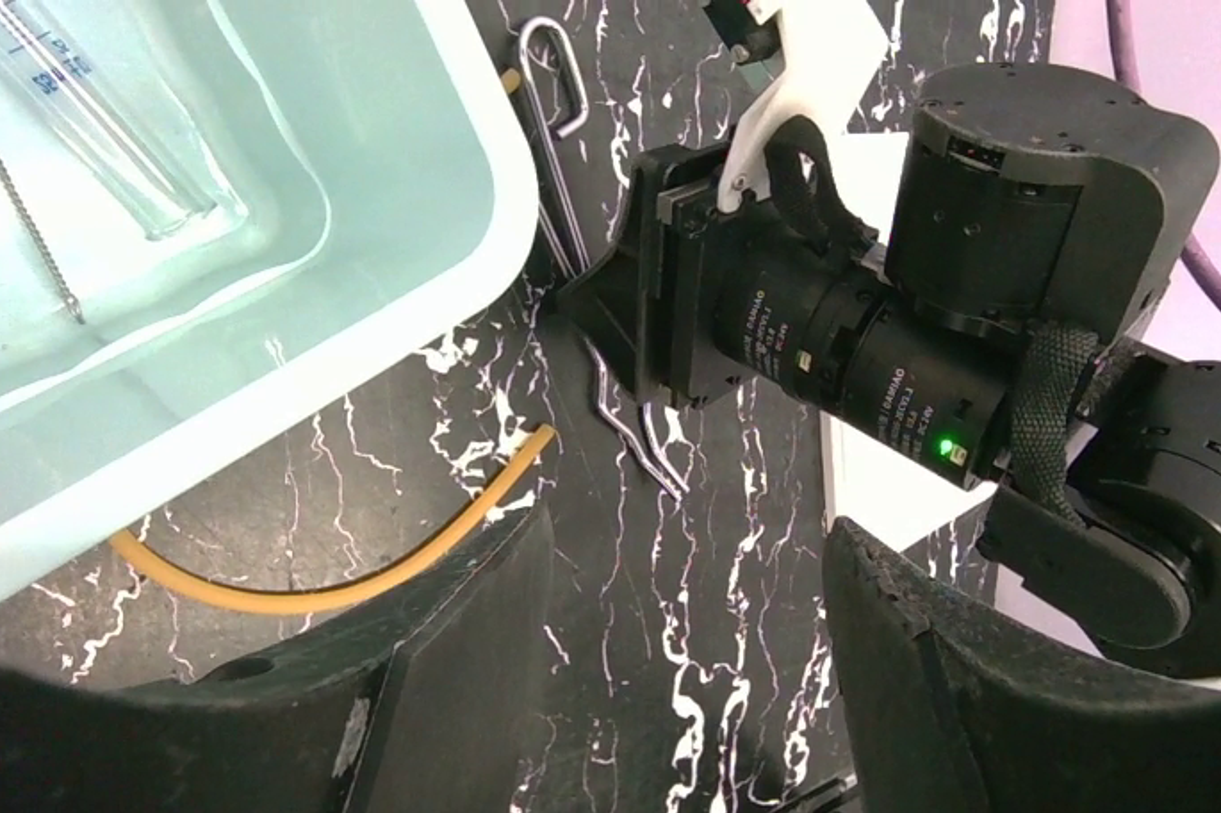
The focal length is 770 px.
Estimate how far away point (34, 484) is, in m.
0.149
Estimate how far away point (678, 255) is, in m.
0.261
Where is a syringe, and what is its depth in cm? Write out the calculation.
Location: (111, 141)
Opposite edges: (55, 129), (104, 84)
Span in pixels = sqrt((104 - 55)^2 + (129 - 84)^2) = 67 px
True span ≈ 2.0 cm
Depth = focal length * true span / span in pixels = 770 * 2.0 / 67 = 23.0 cm
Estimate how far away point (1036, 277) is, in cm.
19.4
